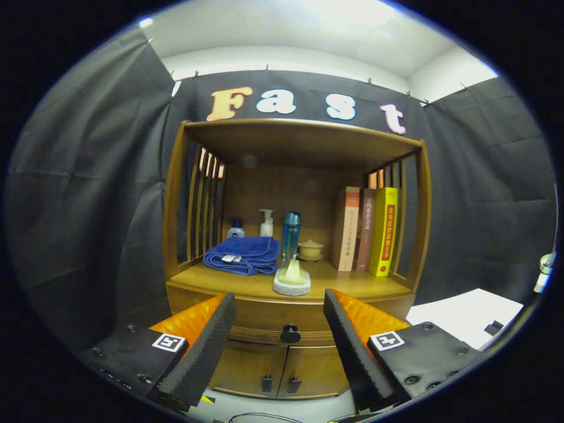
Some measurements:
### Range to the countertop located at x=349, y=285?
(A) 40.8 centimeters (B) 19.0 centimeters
(A)

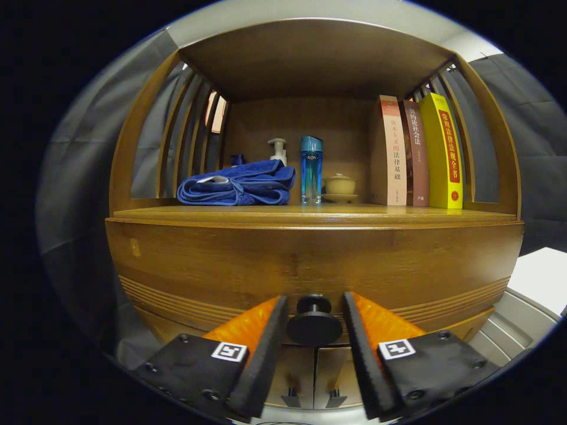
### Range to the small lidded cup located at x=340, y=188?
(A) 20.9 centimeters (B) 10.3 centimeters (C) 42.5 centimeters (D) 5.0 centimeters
(C)

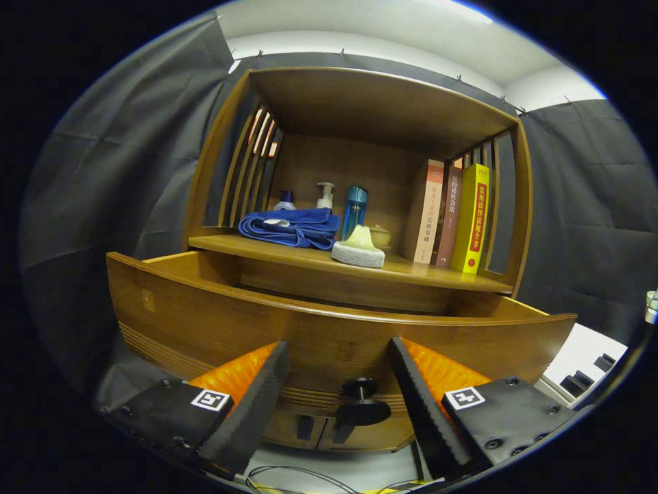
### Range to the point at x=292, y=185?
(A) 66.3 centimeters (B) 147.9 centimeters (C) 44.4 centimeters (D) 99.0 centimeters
(A)

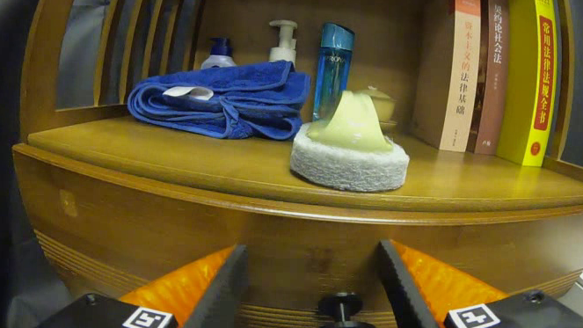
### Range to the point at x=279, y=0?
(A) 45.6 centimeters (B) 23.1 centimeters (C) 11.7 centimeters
(A)

